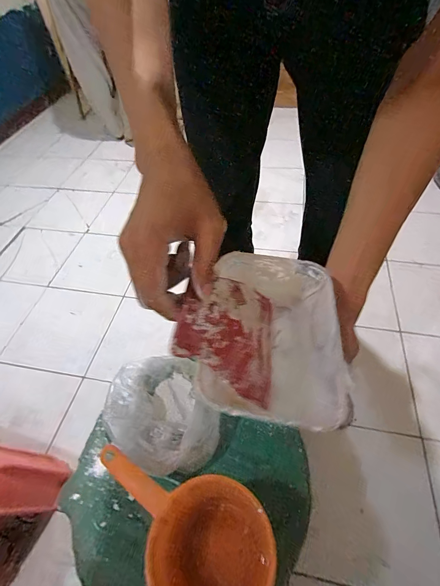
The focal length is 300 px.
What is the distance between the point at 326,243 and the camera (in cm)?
54.4

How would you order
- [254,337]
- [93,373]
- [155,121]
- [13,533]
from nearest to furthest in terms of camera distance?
[155,121], [254,337], [13,533], [93,373]

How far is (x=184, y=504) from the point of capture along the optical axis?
36.0cm

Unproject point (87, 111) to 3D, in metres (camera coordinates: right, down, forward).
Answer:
(-0.833, -1.144, 1.884)

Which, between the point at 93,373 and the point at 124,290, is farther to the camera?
the point at 124,290

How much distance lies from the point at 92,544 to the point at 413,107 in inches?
25.76

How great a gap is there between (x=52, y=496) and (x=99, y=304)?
1.795 feet

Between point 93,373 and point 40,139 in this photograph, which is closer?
point 93,373

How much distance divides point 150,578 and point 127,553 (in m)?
0.130

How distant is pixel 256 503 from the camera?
34.7 cm

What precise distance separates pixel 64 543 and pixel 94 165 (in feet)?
4.741

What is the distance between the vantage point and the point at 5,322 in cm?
113.0

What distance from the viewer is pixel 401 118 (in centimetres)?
29.2

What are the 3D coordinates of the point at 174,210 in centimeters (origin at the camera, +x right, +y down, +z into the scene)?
(-3.5, -6.3, 22.8)

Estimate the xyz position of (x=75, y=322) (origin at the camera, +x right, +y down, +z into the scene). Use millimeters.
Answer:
(-466, 96, 968)

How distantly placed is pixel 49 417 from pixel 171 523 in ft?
1.875

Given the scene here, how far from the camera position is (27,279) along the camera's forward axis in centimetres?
106.2

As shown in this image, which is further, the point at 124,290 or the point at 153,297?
the point at 124,290

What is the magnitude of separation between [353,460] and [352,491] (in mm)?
61

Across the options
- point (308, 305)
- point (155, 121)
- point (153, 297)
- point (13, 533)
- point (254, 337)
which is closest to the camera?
point (153, 297)

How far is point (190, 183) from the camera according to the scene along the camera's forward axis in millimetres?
235

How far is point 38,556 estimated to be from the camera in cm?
59.1

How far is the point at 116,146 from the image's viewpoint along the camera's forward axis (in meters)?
1.615
